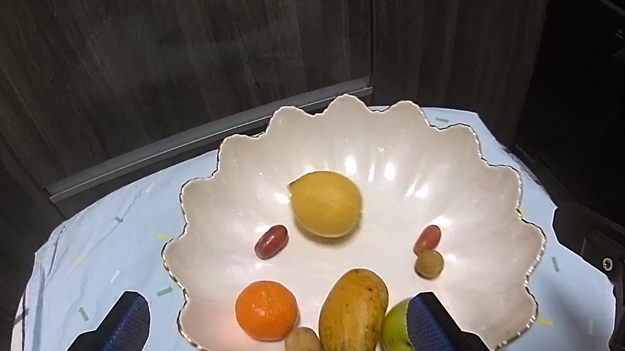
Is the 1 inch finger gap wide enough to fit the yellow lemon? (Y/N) N
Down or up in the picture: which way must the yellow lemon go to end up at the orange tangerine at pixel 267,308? down
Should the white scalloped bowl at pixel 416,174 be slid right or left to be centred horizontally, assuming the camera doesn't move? left
